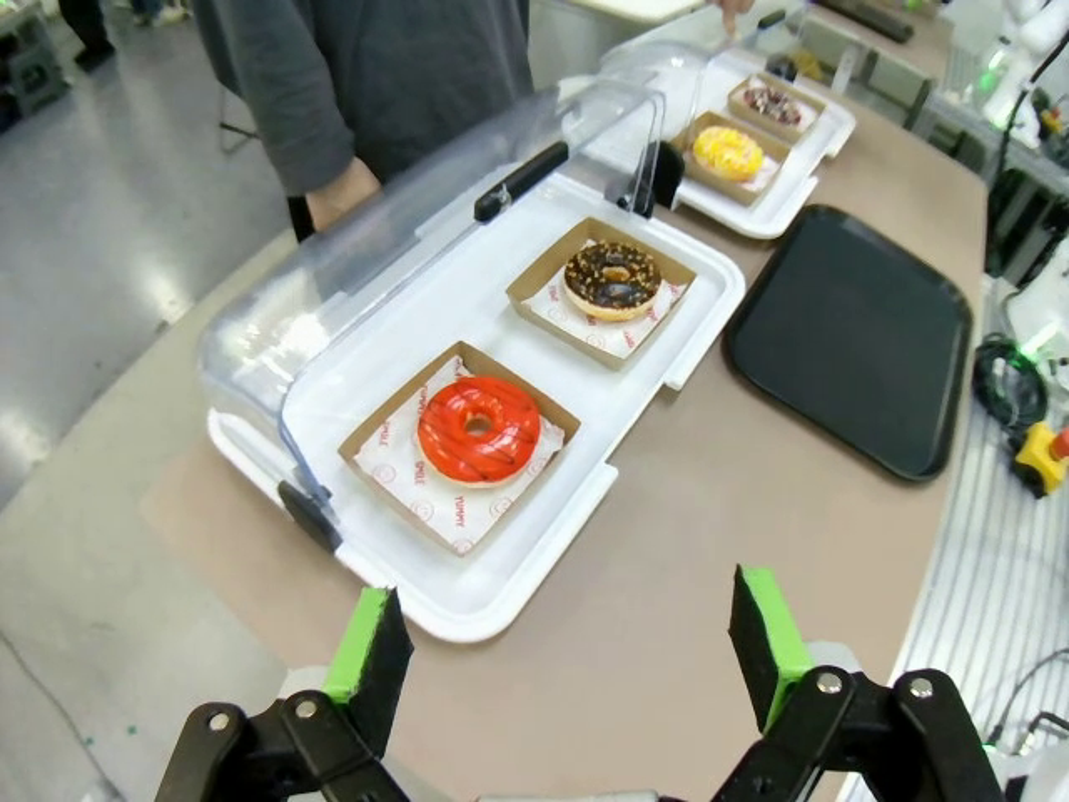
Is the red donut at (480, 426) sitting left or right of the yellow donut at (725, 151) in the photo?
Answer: left
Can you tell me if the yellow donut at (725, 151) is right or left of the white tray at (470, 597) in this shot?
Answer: right
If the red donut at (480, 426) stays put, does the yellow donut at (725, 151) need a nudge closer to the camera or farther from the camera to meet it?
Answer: closer
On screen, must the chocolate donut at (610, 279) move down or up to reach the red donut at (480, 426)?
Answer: down
